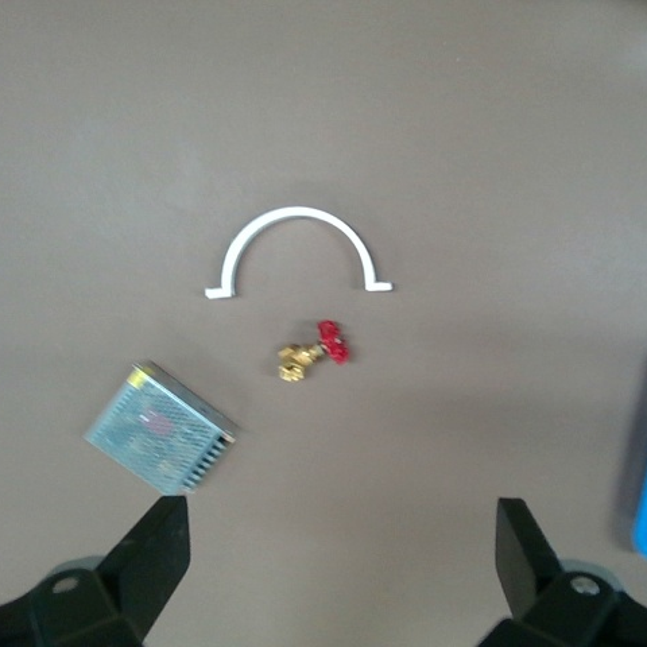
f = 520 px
(1) My fingers vs the white clip located at (264, 221): how far apart, left to right, in centimetres?
Solution: Measured sideways from the fingers, the position of the white clip located at (264, 221) is 10.8 centimetres left.
(2) Figure out if the end effector must move up or down in its own image frame to point at the white clip located at (264, 221).
Solution: In the wrist camera frame, the gripper points at the white clip located at (264, 221) by going up.
(3) Forward distance along the approach axis, fingertips to the white clip located at (264, 221), in centimetres?
Solution: Along the gripper's pointing direction, the white clip located at (264, 221) lies ahead of the fingertips by 40.9 centimetres.
